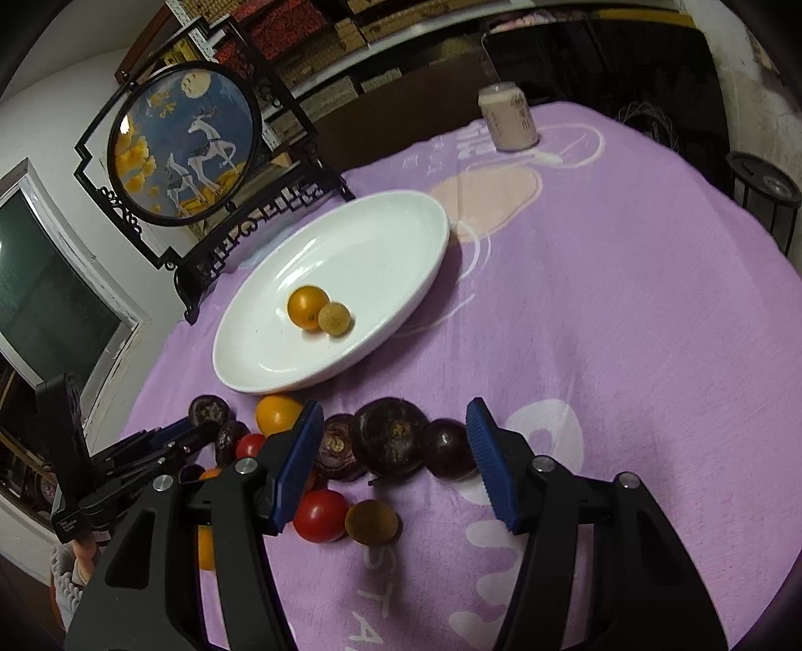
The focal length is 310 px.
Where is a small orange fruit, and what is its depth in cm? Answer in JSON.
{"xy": [307, 299], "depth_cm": 23.7}
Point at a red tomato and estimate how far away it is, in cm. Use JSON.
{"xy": [319, 521], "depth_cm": 12.7}
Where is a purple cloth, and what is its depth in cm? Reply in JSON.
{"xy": [625, 324], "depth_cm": 13.4}
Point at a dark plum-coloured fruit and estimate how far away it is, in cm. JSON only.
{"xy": [446, 455], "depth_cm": 12.3}
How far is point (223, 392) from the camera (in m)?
0.279
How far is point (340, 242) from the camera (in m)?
0.350
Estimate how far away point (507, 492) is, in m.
0.070
